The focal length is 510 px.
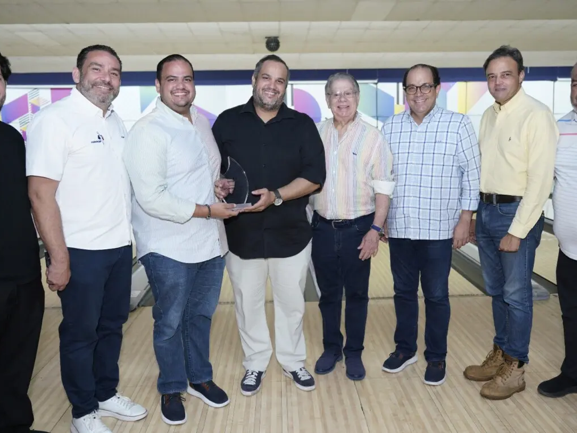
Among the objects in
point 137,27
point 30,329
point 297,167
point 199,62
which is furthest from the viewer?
point 199,62

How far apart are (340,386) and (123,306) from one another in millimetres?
1069

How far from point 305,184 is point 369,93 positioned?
24.4 feet

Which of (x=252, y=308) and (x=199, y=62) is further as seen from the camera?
(x=199, y=62)

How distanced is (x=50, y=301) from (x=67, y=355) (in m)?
2.09

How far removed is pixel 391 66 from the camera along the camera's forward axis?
8.80m

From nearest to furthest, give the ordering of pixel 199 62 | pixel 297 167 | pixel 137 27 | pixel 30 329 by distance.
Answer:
pixel 30 329, pixel 297 167, pixel 137 27, pixel 199 62

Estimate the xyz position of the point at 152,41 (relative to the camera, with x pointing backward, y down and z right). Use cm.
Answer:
(-647, -223, -173)

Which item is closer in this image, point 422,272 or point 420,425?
point 420,425

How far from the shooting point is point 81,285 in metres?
1.89

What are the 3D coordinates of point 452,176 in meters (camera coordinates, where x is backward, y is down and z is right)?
(-2.30, -0.18, 0.74)

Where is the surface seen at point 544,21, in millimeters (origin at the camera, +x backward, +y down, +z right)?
(-6027, -2298, 3023)

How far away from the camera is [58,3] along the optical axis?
4.54 m

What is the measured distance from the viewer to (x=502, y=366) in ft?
7.60

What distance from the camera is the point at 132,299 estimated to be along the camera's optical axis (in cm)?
369

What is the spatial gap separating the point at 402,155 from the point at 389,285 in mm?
2070

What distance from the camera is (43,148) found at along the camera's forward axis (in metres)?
1.74

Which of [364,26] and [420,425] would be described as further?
[364,26]

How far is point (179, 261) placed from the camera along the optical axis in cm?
204

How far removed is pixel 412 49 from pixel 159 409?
6.51m

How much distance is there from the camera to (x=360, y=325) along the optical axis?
2.53m

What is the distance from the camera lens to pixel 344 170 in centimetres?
236

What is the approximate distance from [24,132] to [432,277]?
8.87m
